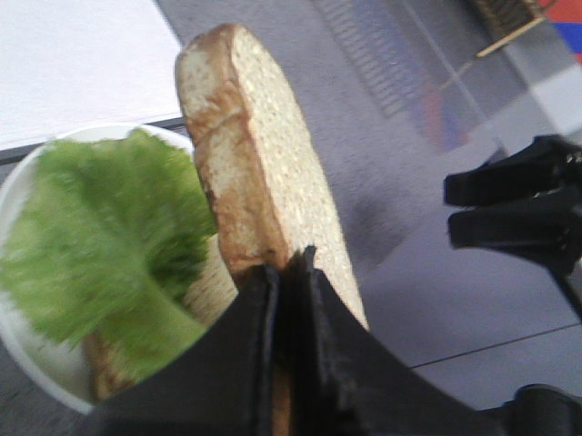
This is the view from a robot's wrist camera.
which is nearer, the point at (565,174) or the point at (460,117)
the point at (565,174)
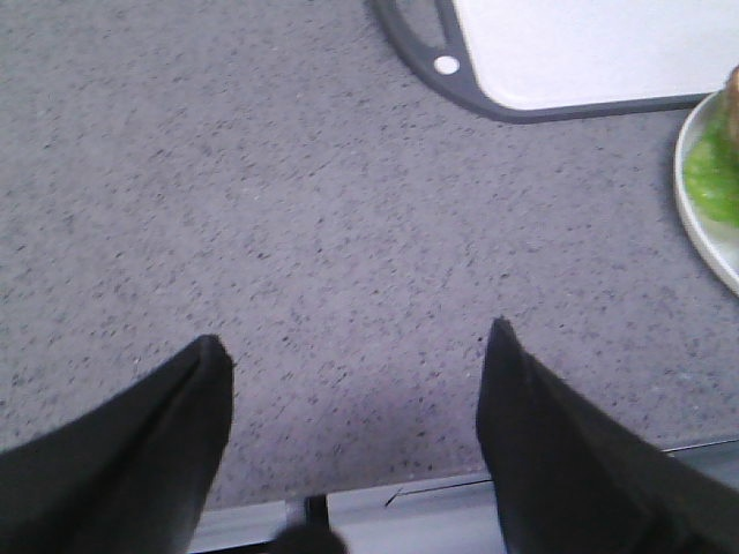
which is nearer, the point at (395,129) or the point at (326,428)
the point at (326,428)
